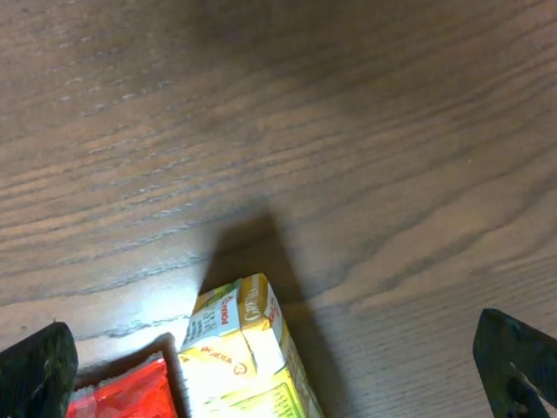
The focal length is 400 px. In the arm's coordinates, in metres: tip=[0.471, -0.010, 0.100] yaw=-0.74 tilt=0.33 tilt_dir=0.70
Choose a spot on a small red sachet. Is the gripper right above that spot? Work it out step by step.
Small red sachet: pixel (129, 402)
Spot straight below the gripper: (256, 255)
Offset right in the picture ~ -0.062 m
Offset up in the picture ~ -0.069 m
Picture right, in the arm's axes = (cos(yaw), sin(yaw)) = (cos(-0.74), sin(-0.74)) = (0.738, -0.674)
Picture up, in the arm's axes = (-sin(yaw), cos(yaw)) = (0.674, 0.738)
Move = offset right * picture right + offset up * picture up = -0.062 * (0.738, -0.674) + (-0.069) * (0.674, 0.738) = (-0.092, -0.009) m
Goal = tip + move = (0.471, -0.010) + (-0.092, -0.009) = (0.379, -0.019) m
Distance to move = sqrt((-0.092)**2 + (-0.009)**2) = 0.092 m
Lined up (within 0.02 m)? 0.092 >= 0.02, so no
